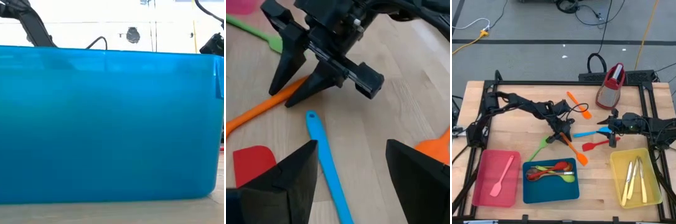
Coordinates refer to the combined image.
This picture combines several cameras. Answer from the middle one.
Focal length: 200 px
gap fingertips the blue spatula at [328, 162] (cm): 10.1
